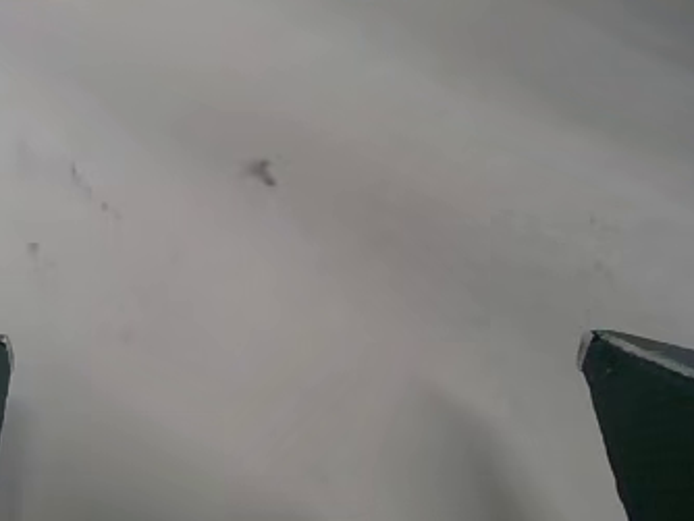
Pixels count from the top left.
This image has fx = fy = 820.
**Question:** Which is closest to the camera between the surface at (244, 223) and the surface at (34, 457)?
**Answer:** The surface at (34, 457)

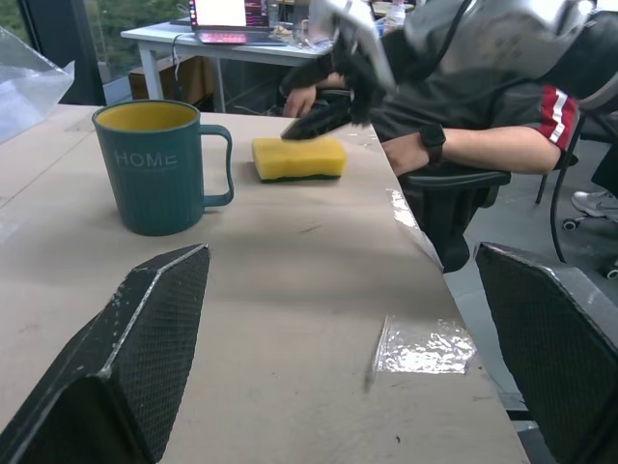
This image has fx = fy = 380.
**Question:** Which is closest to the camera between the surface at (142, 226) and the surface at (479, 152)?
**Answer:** The surface at (142, 226)

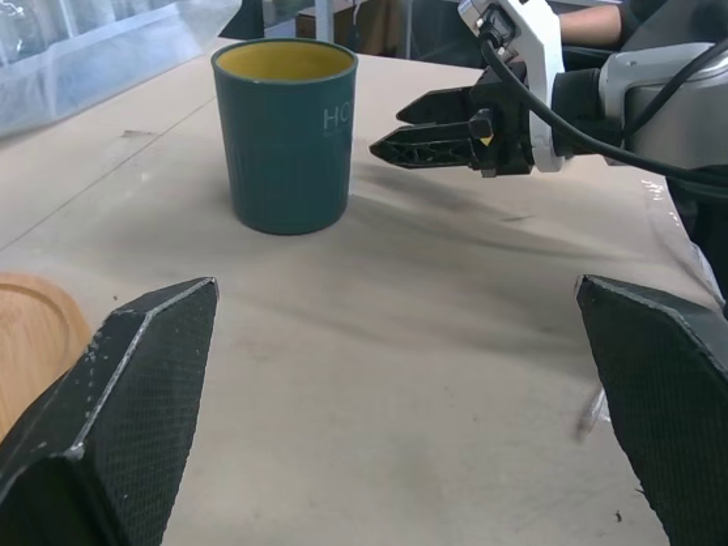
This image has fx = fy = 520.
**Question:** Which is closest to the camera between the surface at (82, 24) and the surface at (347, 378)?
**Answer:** The surface at (347, 378)

